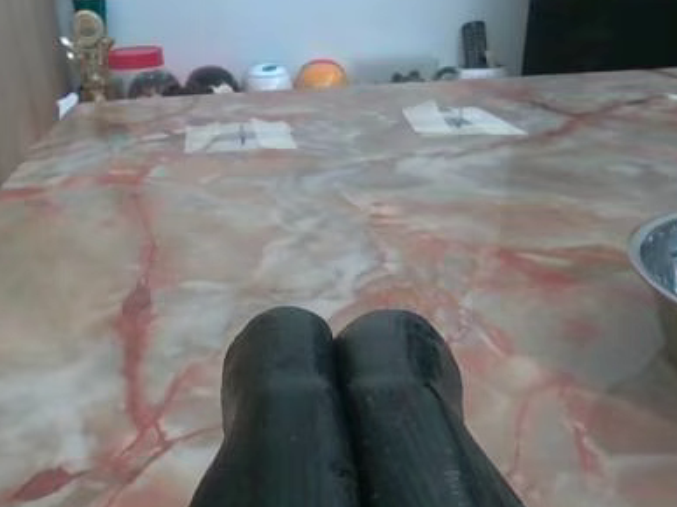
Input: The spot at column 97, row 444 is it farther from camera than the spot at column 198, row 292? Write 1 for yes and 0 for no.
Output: 0
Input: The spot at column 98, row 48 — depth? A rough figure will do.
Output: 125 centimeters
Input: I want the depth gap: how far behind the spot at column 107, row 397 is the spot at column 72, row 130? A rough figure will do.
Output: 45 centimeters
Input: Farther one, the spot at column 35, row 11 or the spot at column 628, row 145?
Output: The spot at column 35, row 11
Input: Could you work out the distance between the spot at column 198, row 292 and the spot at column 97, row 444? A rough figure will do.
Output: 13 centimeters
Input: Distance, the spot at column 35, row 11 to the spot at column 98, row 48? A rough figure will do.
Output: 12 centimeters
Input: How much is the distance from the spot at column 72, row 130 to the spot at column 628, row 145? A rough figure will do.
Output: 54 centimeters
